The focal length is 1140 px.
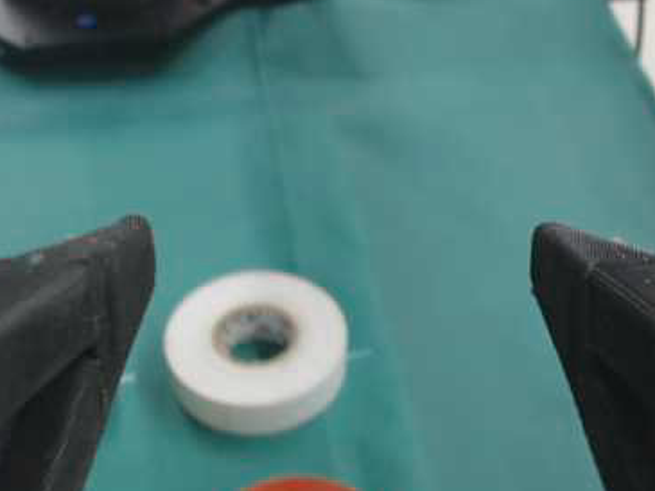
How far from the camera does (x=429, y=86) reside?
665mm

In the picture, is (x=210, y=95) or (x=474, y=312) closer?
(x=474, y=312)

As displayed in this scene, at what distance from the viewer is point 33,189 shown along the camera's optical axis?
0.589m

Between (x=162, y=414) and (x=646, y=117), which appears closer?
(x=162, y=414)

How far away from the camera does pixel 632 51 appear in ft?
2.304

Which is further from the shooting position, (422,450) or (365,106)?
(365,106)

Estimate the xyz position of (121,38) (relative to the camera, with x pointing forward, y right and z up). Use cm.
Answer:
(66.0, -12.0, 12.1)

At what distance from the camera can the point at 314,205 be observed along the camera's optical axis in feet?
1.918

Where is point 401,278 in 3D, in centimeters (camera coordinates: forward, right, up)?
(54.9, 3.5, -1.6)

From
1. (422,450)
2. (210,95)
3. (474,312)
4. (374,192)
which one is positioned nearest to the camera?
(422,450)

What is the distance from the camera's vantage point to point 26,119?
632 millimetres

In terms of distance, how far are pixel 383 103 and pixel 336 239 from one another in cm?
11.9

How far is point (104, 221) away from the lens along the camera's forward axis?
572 millimetres

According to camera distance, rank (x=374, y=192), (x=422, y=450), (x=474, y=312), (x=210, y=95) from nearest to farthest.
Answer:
(x=422, y=450) → (x=474, y=312) → (x=374, y=192) → (x=210, y=95)

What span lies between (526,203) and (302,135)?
128 millimetres

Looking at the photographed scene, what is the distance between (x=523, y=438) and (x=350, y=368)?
8.0 cm

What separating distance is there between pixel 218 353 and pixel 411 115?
22.5cm

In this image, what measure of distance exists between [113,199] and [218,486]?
0.613ft

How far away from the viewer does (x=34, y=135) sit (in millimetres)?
621

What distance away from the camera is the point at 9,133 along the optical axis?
0.622m

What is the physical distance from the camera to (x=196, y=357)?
476 mm

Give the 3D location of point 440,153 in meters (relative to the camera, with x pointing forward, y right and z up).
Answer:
(0.621, 0.062, 0.050)

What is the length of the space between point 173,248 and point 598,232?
0.701 ft
